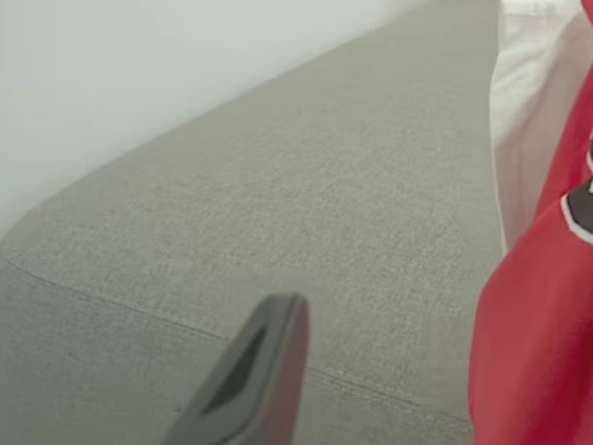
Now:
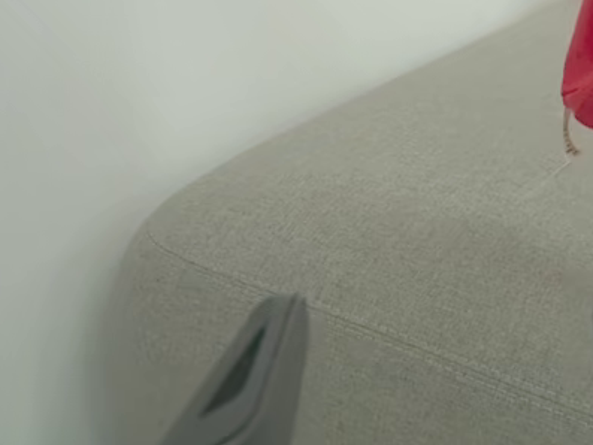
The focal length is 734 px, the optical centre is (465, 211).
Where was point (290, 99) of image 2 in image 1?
[156, 109]
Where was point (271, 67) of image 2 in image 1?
[132, 80]
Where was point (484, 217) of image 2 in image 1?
[321, 219]
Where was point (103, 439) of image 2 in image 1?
out of view
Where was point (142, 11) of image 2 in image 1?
out of view
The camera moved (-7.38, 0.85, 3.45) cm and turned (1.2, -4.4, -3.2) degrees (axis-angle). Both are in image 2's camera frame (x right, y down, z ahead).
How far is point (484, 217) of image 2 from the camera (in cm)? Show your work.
Same point in image 1: (321, 219)
Lens distortion: small
With the camera's turn undone = (321, 219) rotated by (-1.2, 4.4, 3.2) degrees = (378, 228)
Parallax in x = 378 - 484 = -106 px
Pixels from centre = 378 - 465 = -87 px
Depth = (focal length * move right - pixels from centre * move ahead) / parallax = (734 * (-7.38) - (-87) * 3.45) / (-106) = (-5416.92 - (-300.15)) / (-106) = -5116.77 / (-106) = 48.3 cm
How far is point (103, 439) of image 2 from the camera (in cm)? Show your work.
Same point in image 1: out of view, so can't triangulate
Depth: about 62.6 cm
